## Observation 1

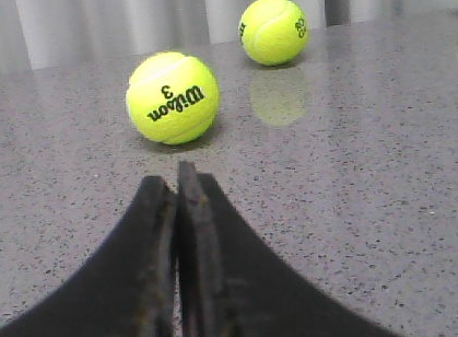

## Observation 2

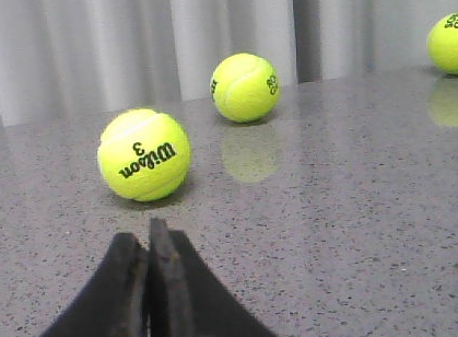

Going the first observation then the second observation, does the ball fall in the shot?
yes
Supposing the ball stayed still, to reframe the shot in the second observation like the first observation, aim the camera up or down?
down
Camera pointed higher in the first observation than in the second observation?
no
